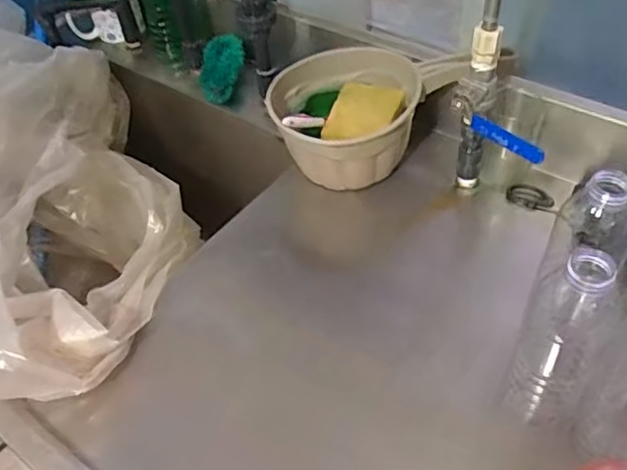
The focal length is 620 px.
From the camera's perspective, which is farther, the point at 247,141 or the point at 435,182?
the point at 247,141

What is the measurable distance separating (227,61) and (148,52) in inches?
8.01

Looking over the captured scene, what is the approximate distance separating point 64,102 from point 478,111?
0.56 metres

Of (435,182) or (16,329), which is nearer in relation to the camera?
(16,329)

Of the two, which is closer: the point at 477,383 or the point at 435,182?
the point at 477,383

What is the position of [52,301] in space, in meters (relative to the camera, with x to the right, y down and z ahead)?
(-0.259, 0.066, 0.613)

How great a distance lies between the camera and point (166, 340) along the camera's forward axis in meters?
0.66

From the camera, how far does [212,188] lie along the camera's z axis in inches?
48.79

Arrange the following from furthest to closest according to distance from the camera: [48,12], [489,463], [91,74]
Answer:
[48,12] > [91,74] > [489,463]

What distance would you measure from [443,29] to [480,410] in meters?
0.59

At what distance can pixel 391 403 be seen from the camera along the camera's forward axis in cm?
58.1

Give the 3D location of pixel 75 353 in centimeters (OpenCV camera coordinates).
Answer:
(-22.5, 11.2, 58.7)

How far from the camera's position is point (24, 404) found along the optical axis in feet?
1.97

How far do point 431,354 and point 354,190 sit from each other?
0.745 feet

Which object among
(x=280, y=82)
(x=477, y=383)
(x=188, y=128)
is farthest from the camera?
(x=188, y=128)

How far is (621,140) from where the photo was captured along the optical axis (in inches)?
27.90

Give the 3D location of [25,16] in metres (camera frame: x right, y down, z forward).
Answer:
(-0.502, -0.381, 1.077)

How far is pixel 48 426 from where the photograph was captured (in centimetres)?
61.0

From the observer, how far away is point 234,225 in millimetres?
705

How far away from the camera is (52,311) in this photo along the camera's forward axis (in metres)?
0.61

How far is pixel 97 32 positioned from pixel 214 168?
0.32 metres

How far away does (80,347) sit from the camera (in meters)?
0.58

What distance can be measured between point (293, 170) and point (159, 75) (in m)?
0.43
